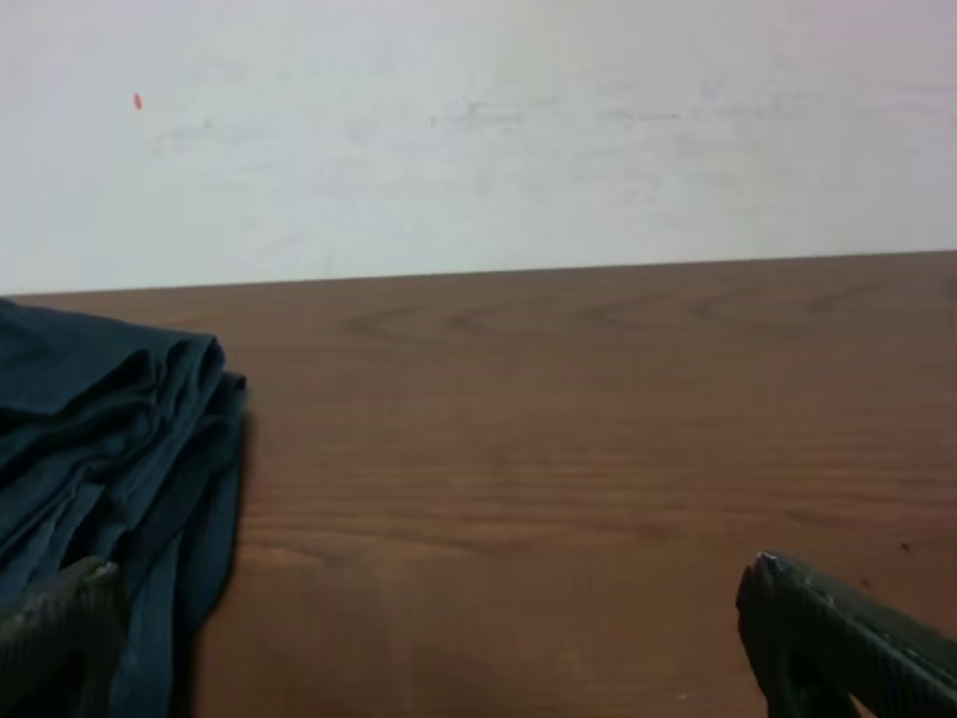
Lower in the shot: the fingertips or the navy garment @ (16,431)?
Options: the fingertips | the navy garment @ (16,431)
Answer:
the fingertips
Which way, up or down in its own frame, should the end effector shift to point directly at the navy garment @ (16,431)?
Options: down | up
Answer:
down
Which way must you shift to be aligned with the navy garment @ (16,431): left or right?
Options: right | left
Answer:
left
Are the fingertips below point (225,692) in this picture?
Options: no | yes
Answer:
no
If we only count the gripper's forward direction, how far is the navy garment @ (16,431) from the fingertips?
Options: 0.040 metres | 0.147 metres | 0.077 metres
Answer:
0.147 metres
